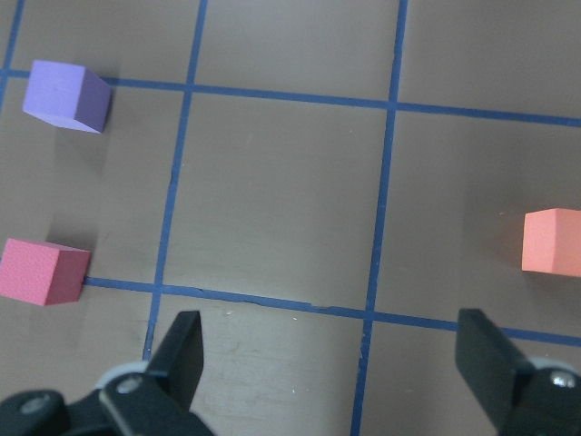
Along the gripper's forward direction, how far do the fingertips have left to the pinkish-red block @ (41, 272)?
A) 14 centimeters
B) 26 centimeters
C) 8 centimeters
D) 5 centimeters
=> B) 26 centimeters
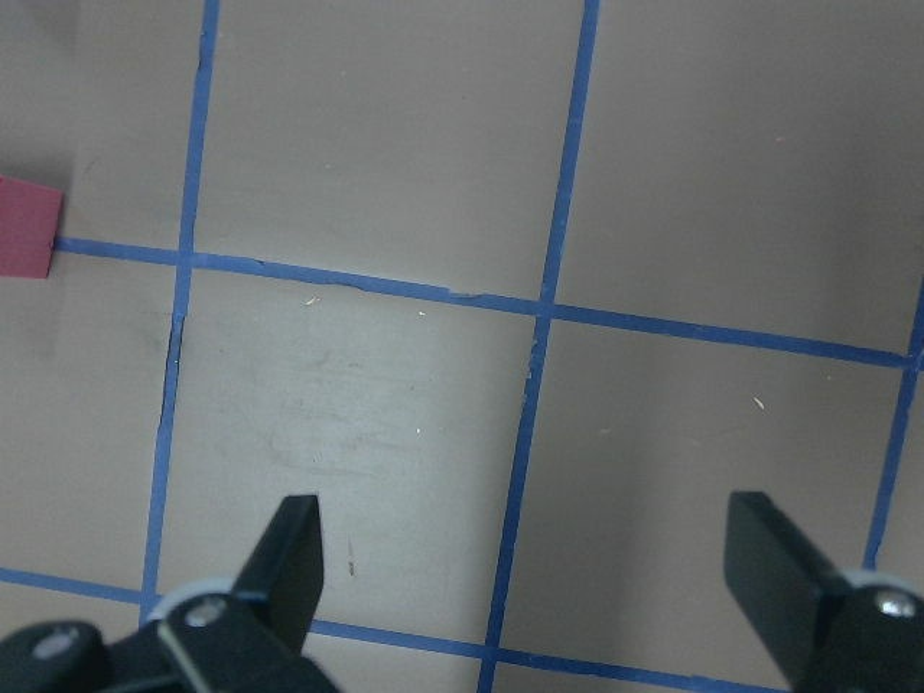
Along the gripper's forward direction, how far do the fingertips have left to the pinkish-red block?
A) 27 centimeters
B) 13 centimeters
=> A) 27 centimeters
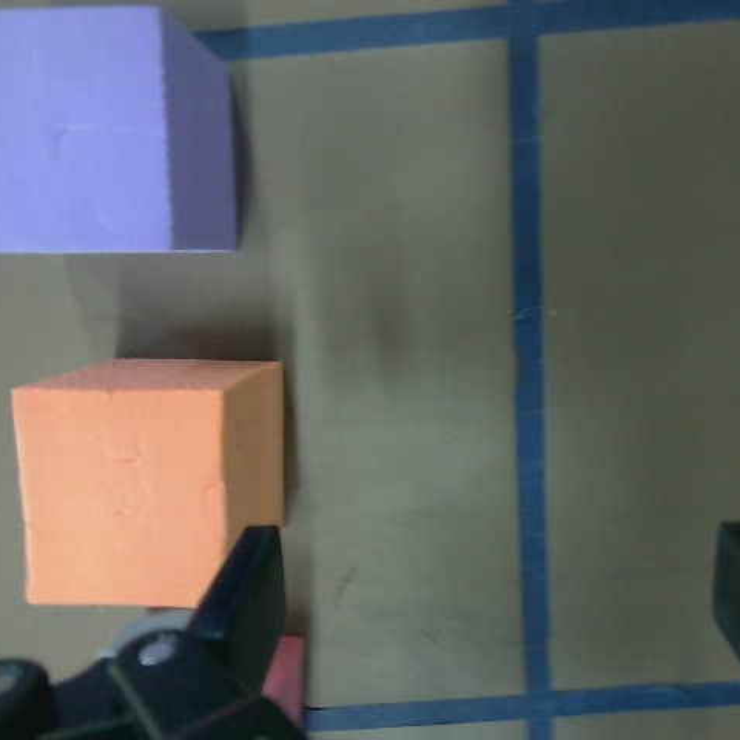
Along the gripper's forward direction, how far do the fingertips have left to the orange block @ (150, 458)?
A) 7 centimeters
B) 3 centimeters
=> B) 3 centimeters
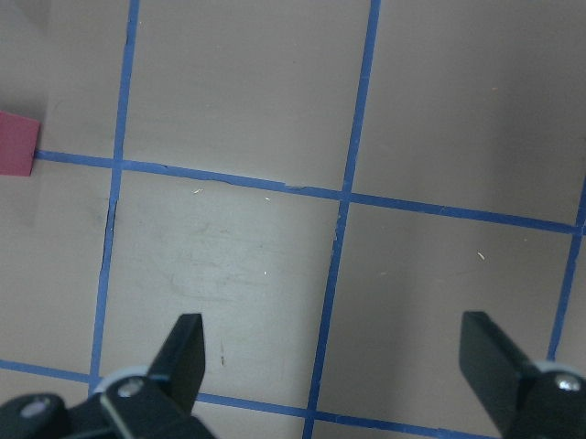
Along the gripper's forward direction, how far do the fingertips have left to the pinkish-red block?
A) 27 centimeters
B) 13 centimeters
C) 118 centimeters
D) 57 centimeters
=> A) 27 centimeters
